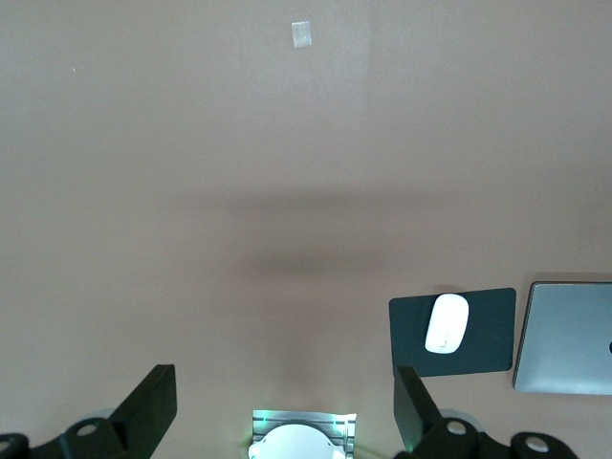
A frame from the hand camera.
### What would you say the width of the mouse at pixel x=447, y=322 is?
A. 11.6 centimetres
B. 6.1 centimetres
B

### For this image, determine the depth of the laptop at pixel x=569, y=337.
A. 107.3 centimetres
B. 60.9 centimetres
B

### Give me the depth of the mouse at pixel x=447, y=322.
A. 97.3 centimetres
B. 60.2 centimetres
B

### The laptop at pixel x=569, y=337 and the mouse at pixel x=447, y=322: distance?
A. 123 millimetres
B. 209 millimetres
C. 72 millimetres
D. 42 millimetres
B

